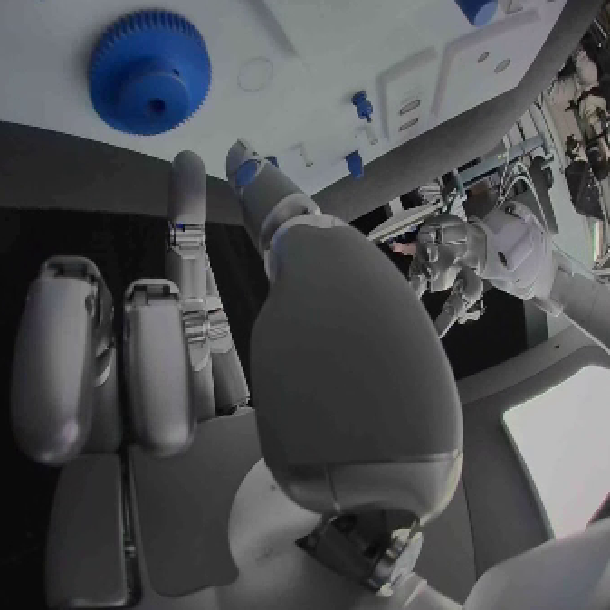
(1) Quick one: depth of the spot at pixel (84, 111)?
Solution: 2.9 in or so.
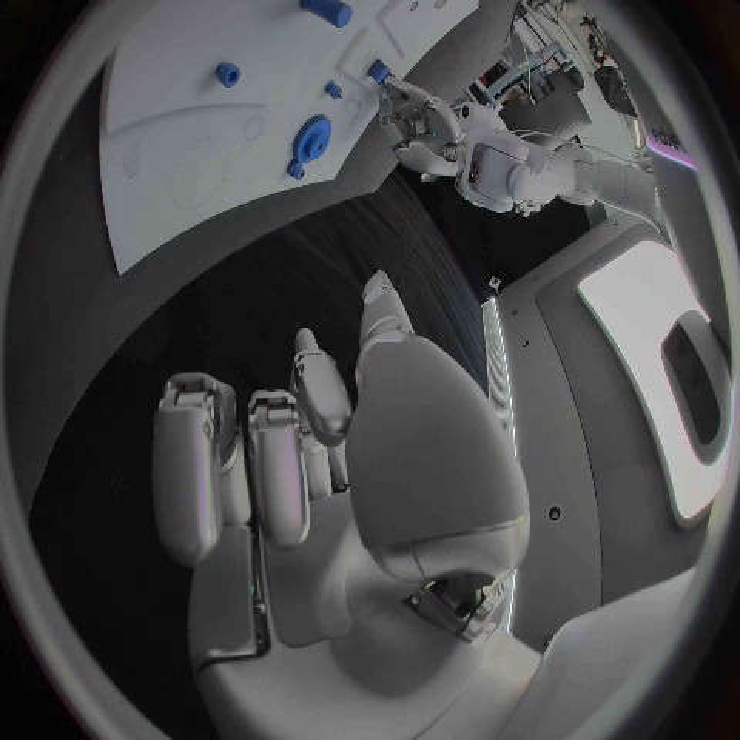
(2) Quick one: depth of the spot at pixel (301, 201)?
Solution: 13.5 in or so.
